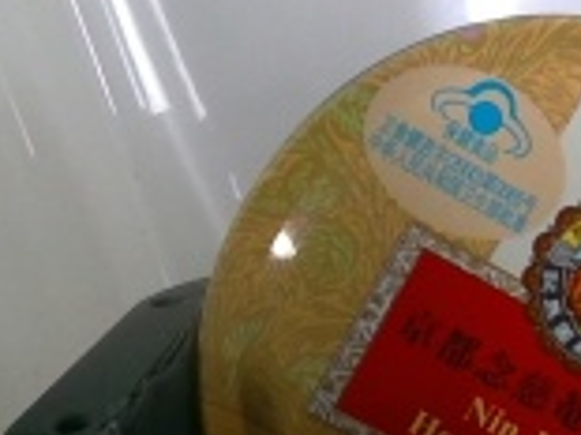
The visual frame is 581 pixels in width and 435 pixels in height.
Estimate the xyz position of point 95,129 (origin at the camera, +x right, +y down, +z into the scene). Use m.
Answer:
(-0.038, -0.017, 0.179)

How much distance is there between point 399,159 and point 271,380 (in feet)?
0.074

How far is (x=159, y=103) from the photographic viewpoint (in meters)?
0.177

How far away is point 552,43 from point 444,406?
3.3 cm

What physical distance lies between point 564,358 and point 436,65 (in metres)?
0.027

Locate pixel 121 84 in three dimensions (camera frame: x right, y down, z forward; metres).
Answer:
(-0.032, -0.026, 0.178)

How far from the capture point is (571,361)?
67mm

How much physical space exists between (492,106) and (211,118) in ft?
0.377

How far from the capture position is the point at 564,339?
0.220ft

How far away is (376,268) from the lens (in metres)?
0.070

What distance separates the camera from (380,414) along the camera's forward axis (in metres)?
0.071

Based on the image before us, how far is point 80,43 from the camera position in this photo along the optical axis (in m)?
0.177

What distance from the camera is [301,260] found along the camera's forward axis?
2.81 inches

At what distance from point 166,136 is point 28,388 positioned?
6.2 cm

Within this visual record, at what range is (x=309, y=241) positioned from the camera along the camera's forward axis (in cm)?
7.1

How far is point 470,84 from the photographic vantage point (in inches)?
2.67

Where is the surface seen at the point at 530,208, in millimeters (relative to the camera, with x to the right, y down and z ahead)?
(20, -1, 67)

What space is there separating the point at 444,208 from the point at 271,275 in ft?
0.053
